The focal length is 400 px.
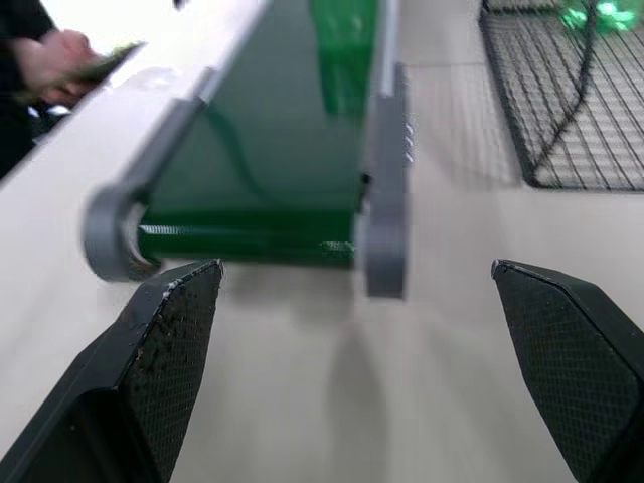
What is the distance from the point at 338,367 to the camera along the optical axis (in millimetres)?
159

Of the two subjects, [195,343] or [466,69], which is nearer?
[195,343]

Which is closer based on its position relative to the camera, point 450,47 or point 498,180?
point 498,180

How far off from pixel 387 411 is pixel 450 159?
0.516ft

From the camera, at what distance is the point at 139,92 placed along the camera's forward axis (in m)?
0.361

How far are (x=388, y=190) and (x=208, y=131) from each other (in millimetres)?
99

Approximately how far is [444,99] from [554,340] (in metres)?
0.252

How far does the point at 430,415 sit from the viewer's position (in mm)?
142

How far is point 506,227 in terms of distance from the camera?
0.199 m

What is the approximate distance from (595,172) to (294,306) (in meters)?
0.187

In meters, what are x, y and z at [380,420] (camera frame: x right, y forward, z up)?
(0.021, 0.144, -0.065)

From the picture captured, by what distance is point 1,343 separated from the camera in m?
0.184

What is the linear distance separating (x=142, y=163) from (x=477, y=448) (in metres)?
0.162

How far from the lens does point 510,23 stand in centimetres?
35.6

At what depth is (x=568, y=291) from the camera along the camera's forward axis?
72 millimetres

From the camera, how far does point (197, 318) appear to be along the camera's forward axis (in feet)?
0.279

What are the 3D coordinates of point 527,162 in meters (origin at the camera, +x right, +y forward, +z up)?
(0.121, 0.232, 0.047)

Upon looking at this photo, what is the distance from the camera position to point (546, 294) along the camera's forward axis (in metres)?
0.078

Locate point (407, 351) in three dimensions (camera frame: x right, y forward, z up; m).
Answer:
(0.034, 0.161, -0.044)

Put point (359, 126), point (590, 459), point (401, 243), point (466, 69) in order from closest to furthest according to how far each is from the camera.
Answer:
1. point (590, 459)
2. point (401, 243)
3. point (359, 126)
4. point (466, 69)

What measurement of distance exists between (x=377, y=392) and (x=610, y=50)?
331 millimetres

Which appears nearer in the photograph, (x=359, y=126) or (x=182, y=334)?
(x=182, y=334)

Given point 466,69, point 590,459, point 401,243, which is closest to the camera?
point 590,459
